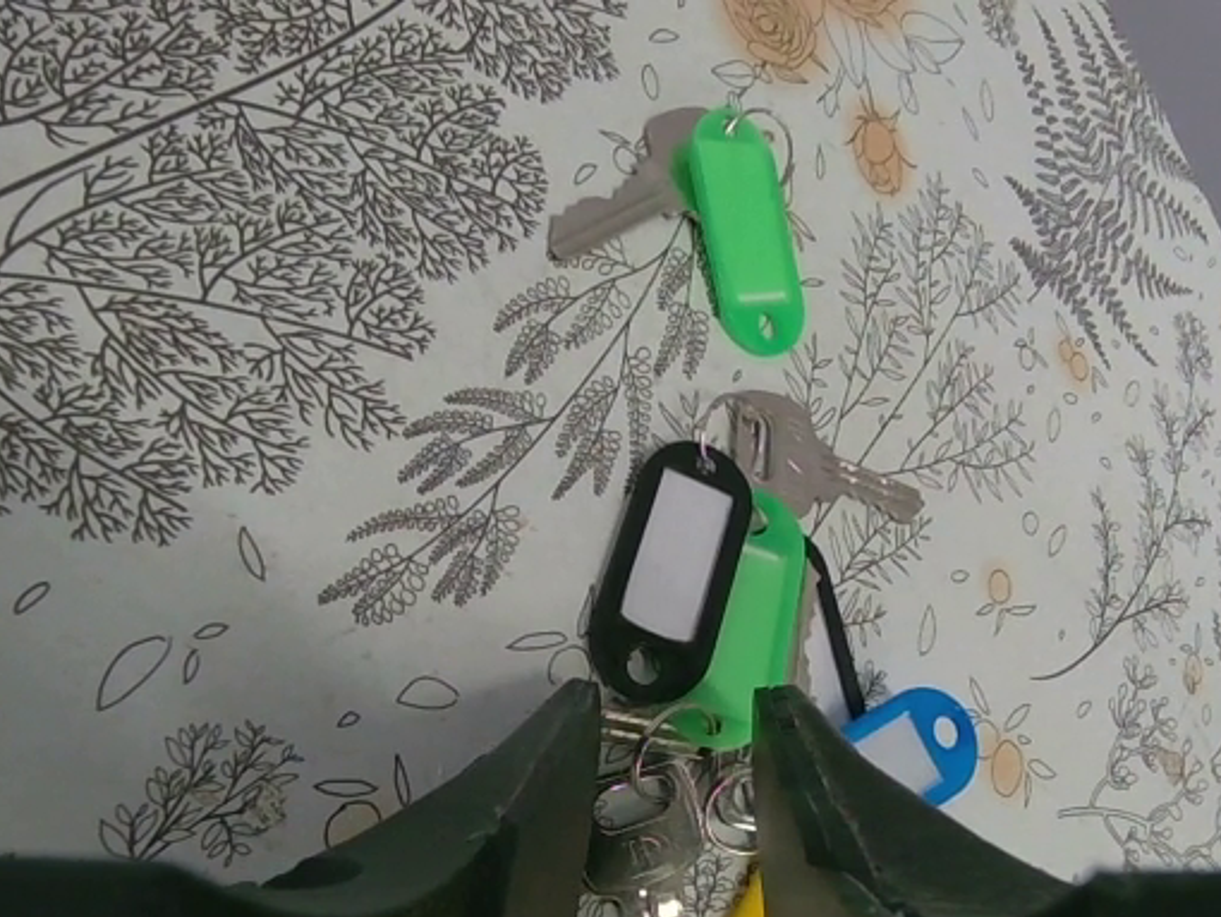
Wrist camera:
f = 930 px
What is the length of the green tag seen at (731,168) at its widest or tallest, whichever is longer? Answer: 48 mm.
